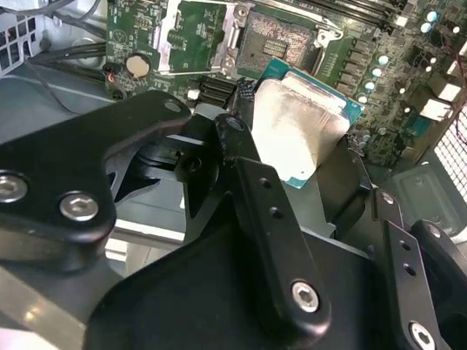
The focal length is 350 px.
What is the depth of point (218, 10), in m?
0.283
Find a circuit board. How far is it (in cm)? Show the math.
Pixel: (345, 9)
Endpoints: (108, 52), (450, 52)
Size in pixels = 450 - 108 = 342 px
Actual size ≈ 29.9 cm
Depth = focal length * actual size / size in pixels = 350 * 29.9 / 342 = 30.6 cm
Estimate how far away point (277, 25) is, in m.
0.286
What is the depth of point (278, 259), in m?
0.066
